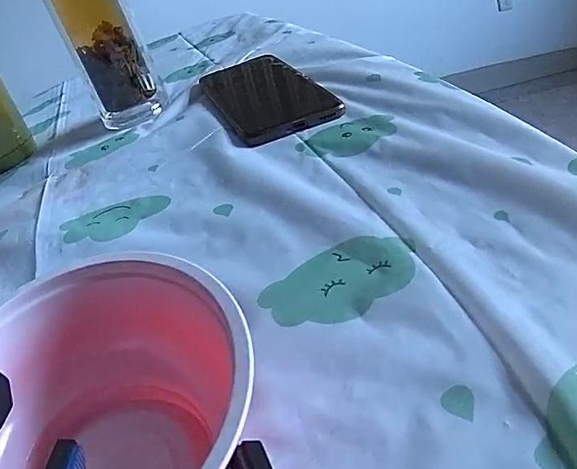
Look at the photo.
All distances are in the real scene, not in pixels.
How much distance lies between point 288,126 and point 28,39, point to point? No need to be exact. Say it as you would aloud.

one thousand five hundred eighty millimetres

Please tell me the depth of point 293,448 as seen from the camera. No need to be exact. Say it as you would aloud.

one hundred fifty-one millimetres

Depth to point 547,89, please. No need to be exact. Say it as you would aloud.

two thousand one hundred forty-six millimetres

How far does the camera sit from point 520,115? No need to be exact. Say it as you would aloud.

one thousand nine hundred sixty-five millimetres

delta depth point 306,240 vs point 239,462? No need to be exact. Say it as you would aloud.

one hundred thirty-four millimetres

farther from camera: point 28,39 than point 288,126?

yes

